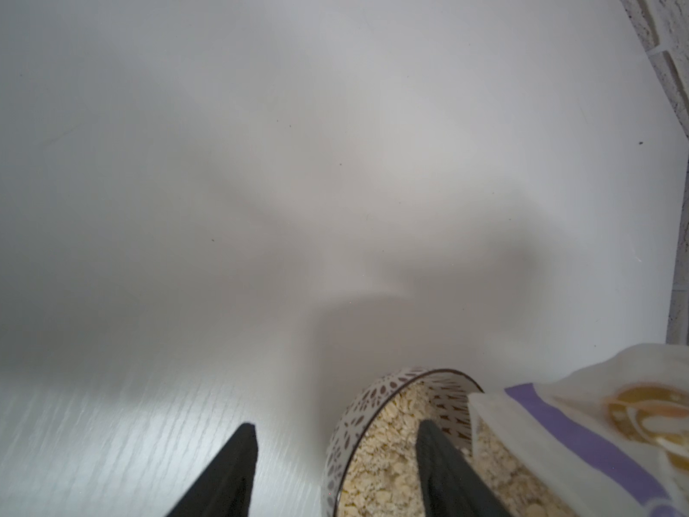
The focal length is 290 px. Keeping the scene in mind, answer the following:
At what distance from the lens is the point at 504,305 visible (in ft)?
0.858

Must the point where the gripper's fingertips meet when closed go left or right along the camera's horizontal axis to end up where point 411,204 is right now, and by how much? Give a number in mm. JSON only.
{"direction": "right", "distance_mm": 49}

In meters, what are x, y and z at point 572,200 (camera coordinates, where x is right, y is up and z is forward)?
(0.253, 0.060, 0.326)

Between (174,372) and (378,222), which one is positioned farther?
(378,222)

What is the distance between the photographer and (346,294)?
182 mm

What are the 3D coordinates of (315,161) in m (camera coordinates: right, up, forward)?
(-0.018, 0.054, 0.173)

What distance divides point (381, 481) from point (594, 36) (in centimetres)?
50.1

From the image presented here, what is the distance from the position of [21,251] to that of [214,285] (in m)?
0.072

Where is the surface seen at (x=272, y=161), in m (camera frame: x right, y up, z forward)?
(-0.040, 0.050, 0.160)

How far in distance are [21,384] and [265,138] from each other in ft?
0.476

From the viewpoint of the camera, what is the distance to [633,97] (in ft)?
1.359

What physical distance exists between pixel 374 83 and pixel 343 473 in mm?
208

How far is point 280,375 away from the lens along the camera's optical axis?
16.3cm

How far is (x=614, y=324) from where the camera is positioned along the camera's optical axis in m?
0.377

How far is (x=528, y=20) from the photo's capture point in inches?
11.32

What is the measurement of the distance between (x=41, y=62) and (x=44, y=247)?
2.74 inches

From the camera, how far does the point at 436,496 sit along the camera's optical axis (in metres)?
0.078

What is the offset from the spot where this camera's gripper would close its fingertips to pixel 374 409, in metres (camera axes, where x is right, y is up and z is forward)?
(0.015, -0.012, 0.037)

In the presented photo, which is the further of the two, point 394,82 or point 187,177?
point 394,82

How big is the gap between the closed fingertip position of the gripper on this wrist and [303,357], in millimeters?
78

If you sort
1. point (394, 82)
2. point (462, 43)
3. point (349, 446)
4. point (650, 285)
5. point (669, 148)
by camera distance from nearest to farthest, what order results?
point (349, 446) → point (394, 82) → point (462, 43) → point (650, 285) → point (669, 148)

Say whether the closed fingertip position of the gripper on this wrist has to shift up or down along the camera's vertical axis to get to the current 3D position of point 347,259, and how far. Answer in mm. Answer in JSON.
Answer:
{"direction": "up", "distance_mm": 51}

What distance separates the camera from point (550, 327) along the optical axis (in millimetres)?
300

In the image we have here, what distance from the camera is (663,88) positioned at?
1.558 ft

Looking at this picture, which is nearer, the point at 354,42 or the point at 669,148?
the point at 354,42

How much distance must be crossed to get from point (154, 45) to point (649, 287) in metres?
0.638

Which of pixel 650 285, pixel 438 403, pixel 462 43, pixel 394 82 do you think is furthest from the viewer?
pixel 650 285
